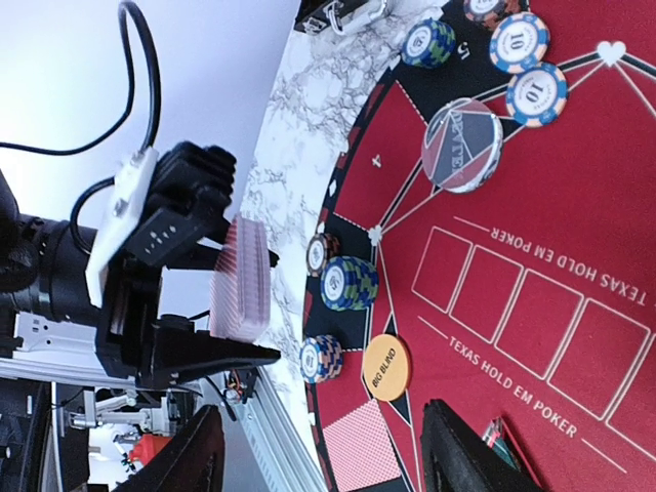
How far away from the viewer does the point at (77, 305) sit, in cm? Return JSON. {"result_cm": 15.3}
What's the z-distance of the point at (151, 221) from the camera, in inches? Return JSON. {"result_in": 4.5}
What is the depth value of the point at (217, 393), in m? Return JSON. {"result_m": 0.584}
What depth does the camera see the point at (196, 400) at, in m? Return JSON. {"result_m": 0.831}
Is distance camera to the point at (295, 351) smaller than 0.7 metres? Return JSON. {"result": true}
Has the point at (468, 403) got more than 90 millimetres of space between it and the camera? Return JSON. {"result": true}
